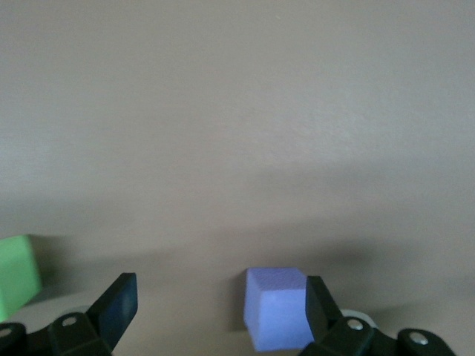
> If the green block at [20, 285] were reflected across the gripper in the camera view, which side of the gripper would it end up on, left or right?
right
> If I nudge the green block at [20, 285] away from the blue block at [274, 307], which way does it travel in the photo, left or right?
left
> If the gripper needs to reach the blue block at [274, 307], does it go right or left from the camera's viewpoint?
right
